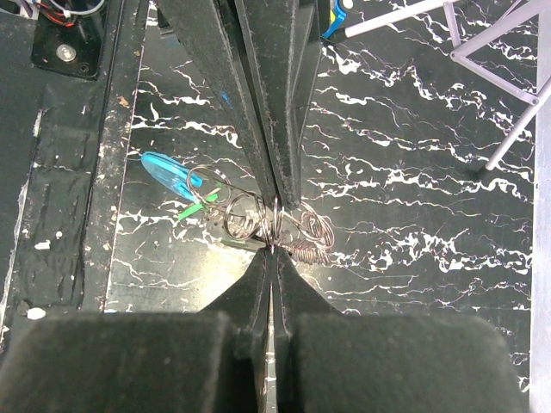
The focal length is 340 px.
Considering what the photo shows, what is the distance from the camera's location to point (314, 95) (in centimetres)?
49.7

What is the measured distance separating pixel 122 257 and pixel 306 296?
37.1 cm

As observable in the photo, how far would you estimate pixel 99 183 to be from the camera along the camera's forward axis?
40.8 centimetres

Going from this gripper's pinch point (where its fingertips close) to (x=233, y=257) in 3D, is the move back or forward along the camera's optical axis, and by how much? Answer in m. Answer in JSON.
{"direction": "forward", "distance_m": 0.296}

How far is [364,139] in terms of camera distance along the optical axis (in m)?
0.520

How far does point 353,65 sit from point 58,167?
1.422 ft

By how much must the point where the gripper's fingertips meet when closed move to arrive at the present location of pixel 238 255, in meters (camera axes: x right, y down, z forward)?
(-0.048, 0.040, 0.299)

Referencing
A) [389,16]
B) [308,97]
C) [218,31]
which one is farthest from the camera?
[389,16]

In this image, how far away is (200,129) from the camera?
44.3 centimetres

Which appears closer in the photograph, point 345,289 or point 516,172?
point 345,289

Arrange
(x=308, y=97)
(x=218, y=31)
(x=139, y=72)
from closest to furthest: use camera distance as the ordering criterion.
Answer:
(x=218, y=31) < (x=308, y=97) < (x=139, y=72)

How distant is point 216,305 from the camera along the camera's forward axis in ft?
0.275

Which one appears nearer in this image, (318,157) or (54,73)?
(54,73)

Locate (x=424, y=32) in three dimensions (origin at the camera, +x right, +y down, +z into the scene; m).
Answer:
(0.253, -0.304, 0.571)

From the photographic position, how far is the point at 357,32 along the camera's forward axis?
0.484m

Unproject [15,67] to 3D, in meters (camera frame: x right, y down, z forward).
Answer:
(-0.298, -0.163, 0.383)

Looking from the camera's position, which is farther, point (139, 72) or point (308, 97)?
point (139, 72)

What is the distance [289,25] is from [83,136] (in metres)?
0.387

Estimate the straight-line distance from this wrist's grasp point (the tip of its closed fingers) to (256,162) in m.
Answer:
0.045

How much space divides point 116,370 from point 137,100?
0.449 metres

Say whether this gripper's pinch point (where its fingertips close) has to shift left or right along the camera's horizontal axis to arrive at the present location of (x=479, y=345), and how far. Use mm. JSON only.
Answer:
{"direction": "right", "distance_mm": 21}

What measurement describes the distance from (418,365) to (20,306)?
458 mm

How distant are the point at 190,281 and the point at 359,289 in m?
0.245

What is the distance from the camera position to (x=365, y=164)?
51.7cm

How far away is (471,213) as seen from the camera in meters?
0.577

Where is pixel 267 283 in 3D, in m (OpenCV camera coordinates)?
(-0.003, 0.022, 0.101)

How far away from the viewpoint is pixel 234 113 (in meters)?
0.114
